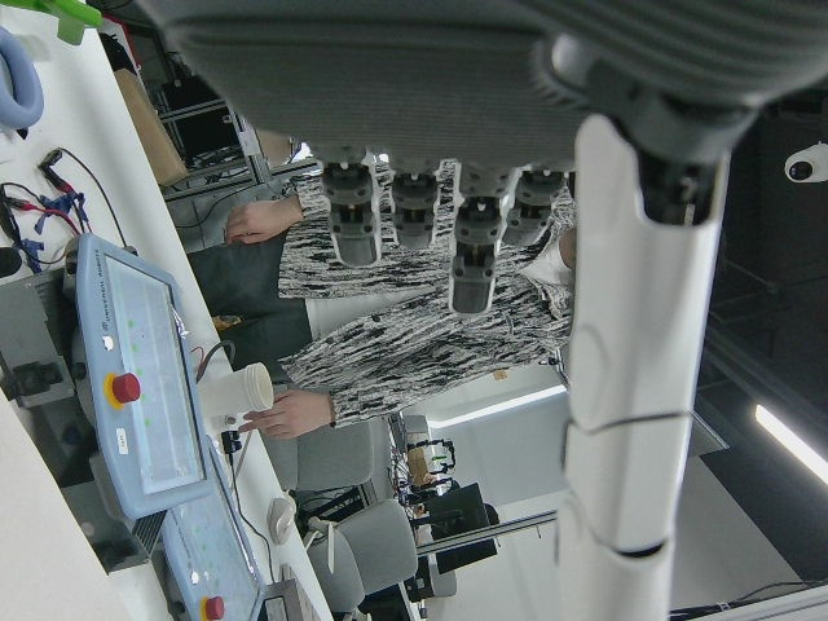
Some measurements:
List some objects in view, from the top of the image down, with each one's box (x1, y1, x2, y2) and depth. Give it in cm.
blue foam ring: [0, 27, 44, 129]; 55.1 cm
white paper cup: [198, 364, 273, 417]; 99.6 cm
gray office chair: [308, 499, 418, 612]; 246.8 cm

